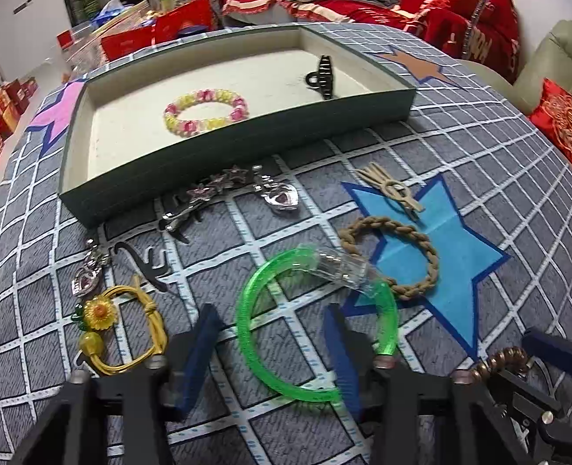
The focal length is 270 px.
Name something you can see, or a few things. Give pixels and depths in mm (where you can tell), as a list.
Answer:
- translucent green bangle [267,335]
- shallow green tray [249,151]: 173 mm
- braided brown ring [394,258]
- pink-and-yellow beaded bracelet [205,112]
- silver heart charm [282,200]: 161 mm
- blue star [456,257]: 148 mm

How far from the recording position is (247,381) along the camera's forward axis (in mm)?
108

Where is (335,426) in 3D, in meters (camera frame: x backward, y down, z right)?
(-0.098, 0.087, 0.023)

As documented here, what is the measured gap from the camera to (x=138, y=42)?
1.661 ft

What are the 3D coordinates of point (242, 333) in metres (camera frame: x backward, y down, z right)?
(-0.115, 0.045, -0.019)

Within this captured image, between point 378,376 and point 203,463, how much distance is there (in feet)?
0.290

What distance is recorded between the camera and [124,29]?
18.95 inches

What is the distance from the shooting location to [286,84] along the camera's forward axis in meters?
0.243

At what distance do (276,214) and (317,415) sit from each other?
0.111m

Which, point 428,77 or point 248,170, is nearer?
point 248,170

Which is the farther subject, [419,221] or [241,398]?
[419,221]

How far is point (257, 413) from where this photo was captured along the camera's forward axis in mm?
100

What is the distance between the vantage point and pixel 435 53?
393 mm

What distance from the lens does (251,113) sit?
8.24 inches

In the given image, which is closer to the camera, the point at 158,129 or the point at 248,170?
the point at 248,170

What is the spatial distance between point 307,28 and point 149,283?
35.2cm

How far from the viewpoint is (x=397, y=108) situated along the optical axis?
0.677 ft

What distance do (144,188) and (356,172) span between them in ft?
0.460
